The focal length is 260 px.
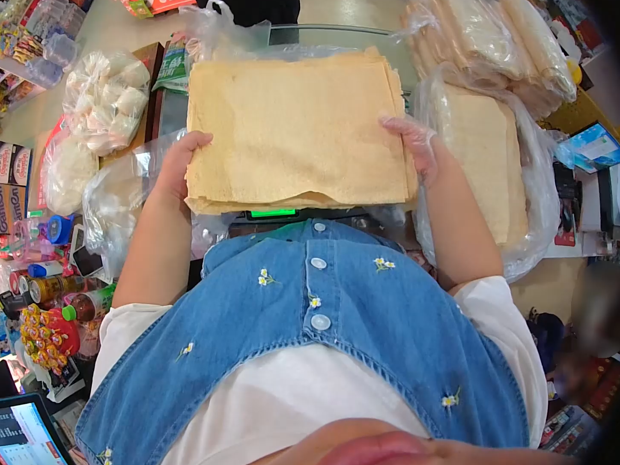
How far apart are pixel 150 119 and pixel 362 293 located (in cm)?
63.0

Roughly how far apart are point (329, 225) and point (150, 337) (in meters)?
0.317

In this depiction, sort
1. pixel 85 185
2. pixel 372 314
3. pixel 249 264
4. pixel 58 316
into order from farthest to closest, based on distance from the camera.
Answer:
pixel 85 185
pixel 58 316
pixel 249 264
pixel 372 314

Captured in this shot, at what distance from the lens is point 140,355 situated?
184 millimetres

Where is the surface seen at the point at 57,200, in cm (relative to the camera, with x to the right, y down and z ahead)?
(-64.5, -8.8, 44.0)

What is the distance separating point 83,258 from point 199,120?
0.597m

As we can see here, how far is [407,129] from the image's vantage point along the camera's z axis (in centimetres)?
35.3

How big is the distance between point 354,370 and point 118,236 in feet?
1.854

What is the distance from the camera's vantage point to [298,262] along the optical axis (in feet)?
0.967

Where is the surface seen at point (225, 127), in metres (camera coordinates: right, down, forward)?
(-0.124, -0.162, 0.363)

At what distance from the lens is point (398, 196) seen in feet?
1.319

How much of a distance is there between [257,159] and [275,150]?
34 mm

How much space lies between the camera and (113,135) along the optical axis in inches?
17.42

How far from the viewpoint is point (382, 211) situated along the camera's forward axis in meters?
0.510

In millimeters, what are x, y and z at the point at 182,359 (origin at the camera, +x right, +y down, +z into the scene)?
(-99, 105, 177)

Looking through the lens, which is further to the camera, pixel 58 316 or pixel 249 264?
pixel 58 316

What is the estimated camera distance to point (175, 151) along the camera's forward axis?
0.305m

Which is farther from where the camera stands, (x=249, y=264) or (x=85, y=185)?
(x=85, y=185)

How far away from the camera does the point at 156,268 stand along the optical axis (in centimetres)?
30.8

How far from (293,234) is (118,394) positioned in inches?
13.38

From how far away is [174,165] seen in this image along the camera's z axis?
31.2 cm

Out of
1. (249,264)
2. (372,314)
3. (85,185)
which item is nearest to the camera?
(372,314)
